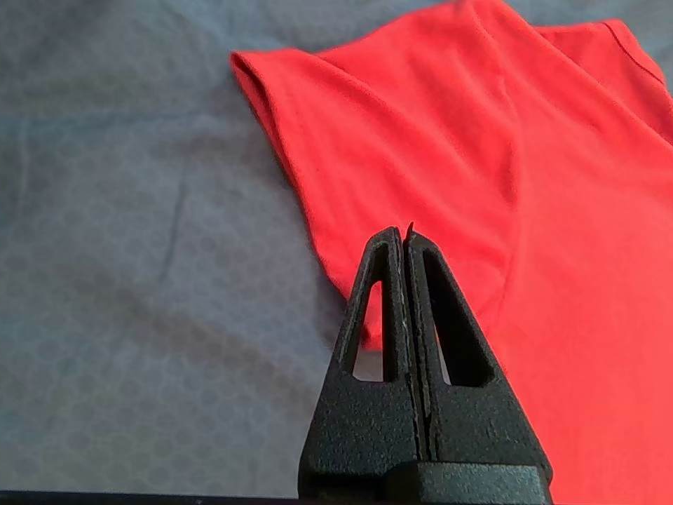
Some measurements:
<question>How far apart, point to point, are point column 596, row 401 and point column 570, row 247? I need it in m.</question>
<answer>About 0.09 metres, straight-line.</answer>
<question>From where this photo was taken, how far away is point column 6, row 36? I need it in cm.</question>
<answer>The depth is 17 centimetres.</answer>
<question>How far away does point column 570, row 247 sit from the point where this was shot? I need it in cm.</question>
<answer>Around 27 centimetres.</answer>
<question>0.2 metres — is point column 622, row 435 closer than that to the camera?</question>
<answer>No.</answer>
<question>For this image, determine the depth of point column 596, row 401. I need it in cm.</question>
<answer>I'd estimate 25 centimetres.</answer>
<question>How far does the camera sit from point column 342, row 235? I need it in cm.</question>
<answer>20 centimetres.</answer>
